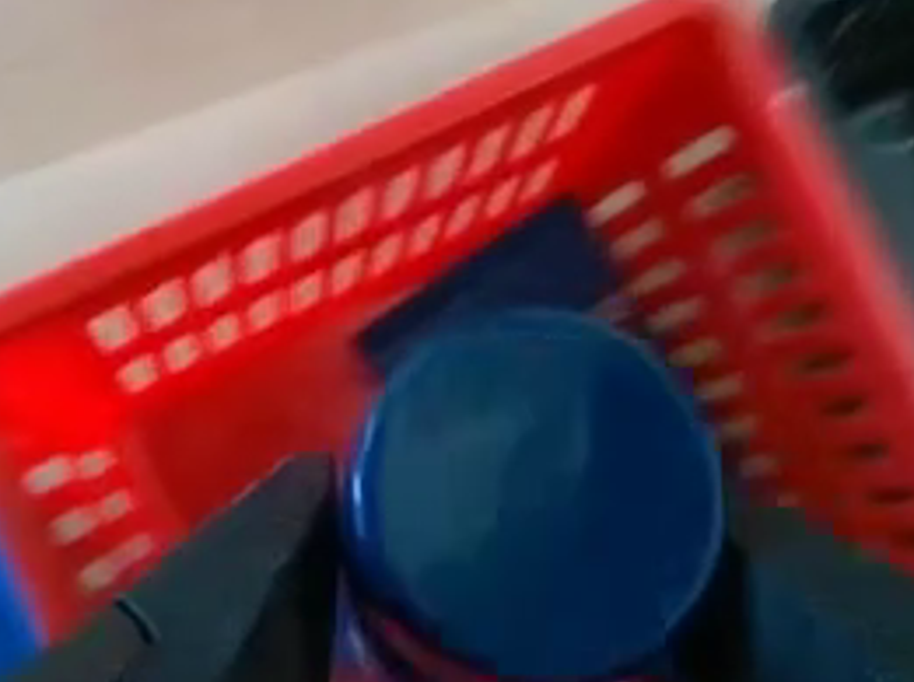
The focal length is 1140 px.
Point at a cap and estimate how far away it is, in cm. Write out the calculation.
Pixel: (537, 522)
Opposite edges: (370, 413), (705, 580)
Size in the image = sqrt((705 - 370)^2 + (580 - 413)^2) = 374 px
Real size ≈ 2.7 cm
Distance from the camera = focal length * real size / size in the image = 1140 * 2.7 / 374 = 8.2 cm
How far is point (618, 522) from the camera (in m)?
0.083
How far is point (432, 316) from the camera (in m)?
0.206
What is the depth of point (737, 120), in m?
0.167
